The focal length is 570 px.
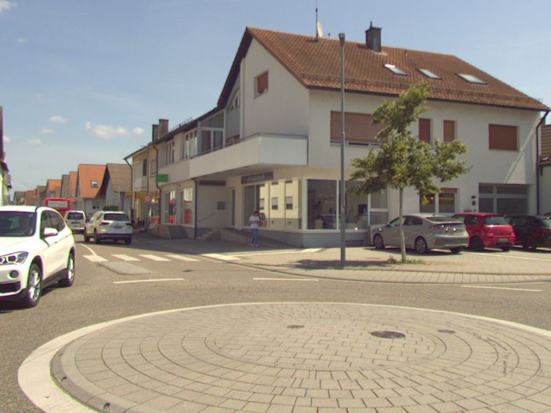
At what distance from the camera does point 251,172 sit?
2819 cm

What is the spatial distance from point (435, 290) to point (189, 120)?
25311mm

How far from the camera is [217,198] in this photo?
111 feet

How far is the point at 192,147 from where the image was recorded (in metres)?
34.6

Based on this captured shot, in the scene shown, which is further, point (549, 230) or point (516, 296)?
point (549, 230)

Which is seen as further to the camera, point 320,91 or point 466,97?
point 466,97

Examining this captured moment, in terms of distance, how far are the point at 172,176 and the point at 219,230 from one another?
5.93 meters

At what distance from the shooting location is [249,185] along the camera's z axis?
30.8 metres

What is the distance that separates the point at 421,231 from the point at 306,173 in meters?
5.83

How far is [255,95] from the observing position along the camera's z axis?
3017 centimetres

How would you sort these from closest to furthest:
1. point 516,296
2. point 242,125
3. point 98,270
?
point 516,296 → point 98,270 → point 242,125

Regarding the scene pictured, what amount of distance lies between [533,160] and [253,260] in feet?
56.4

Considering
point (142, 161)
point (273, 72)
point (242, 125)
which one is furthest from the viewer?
point (142, 161)

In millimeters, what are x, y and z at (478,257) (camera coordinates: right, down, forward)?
(7137, 1736, 20271)

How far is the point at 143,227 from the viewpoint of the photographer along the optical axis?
162 ft

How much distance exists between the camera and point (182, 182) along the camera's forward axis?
35330 millimetres

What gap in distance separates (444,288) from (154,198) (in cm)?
3775

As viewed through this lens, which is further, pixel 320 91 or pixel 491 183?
pixel 491 183

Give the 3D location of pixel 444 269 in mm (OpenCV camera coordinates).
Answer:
(4457, 1617, 15197)

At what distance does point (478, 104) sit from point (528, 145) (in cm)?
431

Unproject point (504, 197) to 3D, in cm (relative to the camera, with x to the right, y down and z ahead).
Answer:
(1137, -43, 2855)

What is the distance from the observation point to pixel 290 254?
70.9 ft

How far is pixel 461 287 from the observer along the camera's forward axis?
12085 millimetres
